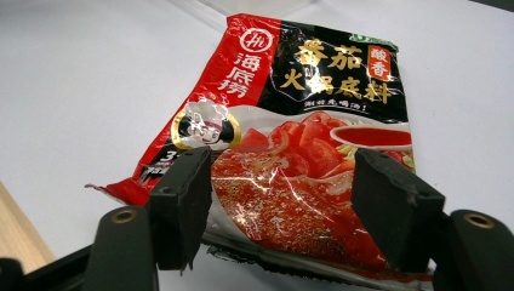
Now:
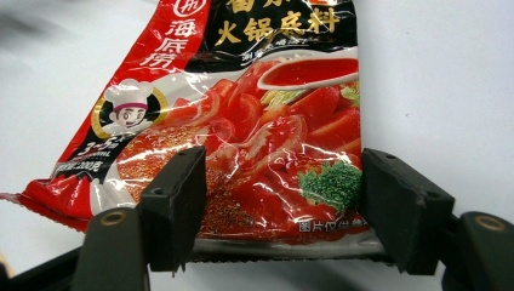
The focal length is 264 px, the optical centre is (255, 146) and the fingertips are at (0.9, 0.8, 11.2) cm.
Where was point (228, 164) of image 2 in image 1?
[313, 191]
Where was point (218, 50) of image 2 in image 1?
[283, 92]
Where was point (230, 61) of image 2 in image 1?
[295, 104]
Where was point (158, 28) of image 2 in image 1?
[226, 55]
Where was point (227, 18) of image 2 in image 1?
[294, 67]
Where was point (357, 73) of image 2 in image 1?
[411, 145]
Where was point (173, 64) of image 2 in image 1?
[246, 95]
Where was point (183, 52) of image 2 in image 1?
[250, 85]
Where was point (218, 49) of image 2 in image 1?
[283, 91]
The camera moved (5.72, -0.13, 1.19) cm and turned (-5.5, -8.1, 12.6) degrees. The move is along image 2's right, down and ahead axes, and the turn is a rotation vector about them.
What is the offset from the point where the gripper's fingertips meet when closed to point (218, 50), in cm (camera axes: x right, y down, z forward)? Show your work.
In image 1: (283, 92)
Lens distortion: small
With the camera's turn undone = (283, 92) rotated by (5.5, 8.1, -12.6) degrees = (306, 54)
Shift in x = 306 - 218 = 88 px
Pixels from centre = 306 - 255 = 51 px
Depth = (focal length × move right - pixels from centre × move ahead) / shift = (264 × 5.72 - 51 × 1.19) / 88 = (1510.08 - 60.69) / 88 = 1449.39 / 88 = 16.5 cm
Right of the camera = (x - centre x) × depth / focal length = (218 - 255) × 16.5 / 264 = -2.3 cm
Down from the camera = (y - centre y) × depth / focal length = (50 - 146) × 16.5 / 264 = -6.0 cm
Offset = (right, down, depth) - fingertips = (-2.3, -6.0, 16.5) - (0.9, 0.8, 11.2) = (-3.2, -6.8, 5.3) cm
Is that point where the fingertips would close? no
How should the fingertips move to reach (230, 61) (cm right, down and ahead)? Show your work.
In image 1: (295, 104)
Lens distortion: small
With the camera's turn undone = (295, 104) rotated by (5.5, 8.1, -12.6) degrees = (322, 64)
Shift in x = 322 - 230 = 92 px
Pixels from centre = 322 - 255 = 67 px
Depth = (focal length × move right - pixels from centre × move ahead) / shift = (264 × 5.72 - 67 × 1.19) / 92 = (1510.08 - 79.73) / 92 = 1430.35 / 92 = 15.5 cm
Right of the camera = (x - centre x) × depth / focal length = (230 - 255) × 15.5 / 264 = -1.5 cm
Down from the camera = (y - centre y) × depth / focal length = (61 - 146) × 15.5 / 264 = -5.0 cm
Offset = (right, down, depth) - fingertips = (-1.5, -5.0, 15.5) - (0.9, 0.8, 11.2) = (-2.4, -5.8, 4.3) cm
Is that point where the fingertips would close? no
